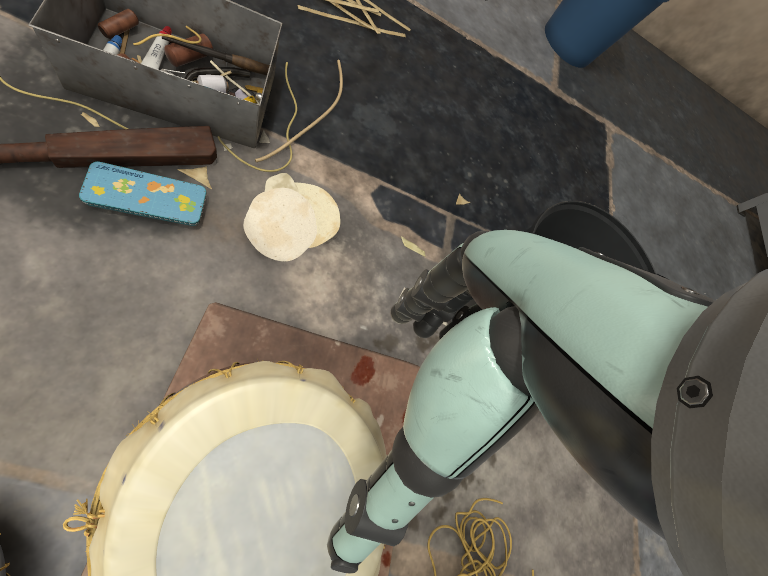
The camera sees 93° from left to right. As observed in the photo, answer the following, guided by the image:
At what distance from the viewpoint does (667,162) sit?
4.538 feet

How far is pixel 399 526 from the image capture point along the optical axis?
0.12 m

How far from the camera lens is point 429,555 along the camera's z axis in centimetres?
64.3

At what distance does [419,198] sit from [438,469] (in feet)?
2.72

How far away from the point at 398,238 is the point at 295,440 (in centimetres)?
56.5

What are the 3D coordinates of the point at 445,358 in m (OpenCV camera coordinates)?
(0.016, 0.018, 0.093)

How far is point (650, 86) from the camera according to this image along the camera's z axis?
152.3 centimetres

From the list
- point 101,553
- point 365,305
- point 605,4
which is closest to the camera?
point 101,553

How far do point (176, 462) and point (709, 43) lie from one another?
2.39 meters

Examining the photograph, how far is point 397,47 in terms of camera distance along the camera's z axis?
1014 millimetres

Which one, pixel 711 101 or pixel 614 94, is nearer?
pixel 614 94

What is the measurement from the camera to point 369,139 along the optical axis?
0.88 metres

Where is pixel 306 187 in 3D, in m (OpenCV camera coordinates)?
(-0.164, -0.212, 0.774)

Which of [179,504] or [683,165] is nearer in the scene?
[179,504]

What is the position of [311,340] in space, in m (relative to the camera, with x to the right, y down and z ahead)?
(-0.130, 0.094, 0.658)

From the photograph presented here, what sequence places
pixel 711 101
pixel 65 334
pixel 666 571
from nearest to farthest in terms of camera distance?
pixel 65 334 → pixel 666 571 → pixel 711 101

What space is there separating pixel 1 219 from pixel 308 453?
24.47 inches

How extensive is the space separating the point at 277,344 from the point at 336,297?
0.15 meters

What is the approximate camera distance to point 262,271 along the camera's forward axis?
2.253 ft

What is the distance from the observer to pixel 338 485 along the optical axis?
1.082ft

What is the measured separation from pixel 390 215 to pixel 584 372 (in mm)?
793

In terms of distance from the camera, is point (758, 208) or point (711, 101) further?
point (711, 101)

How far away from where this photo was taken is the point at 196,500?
0.29 metres
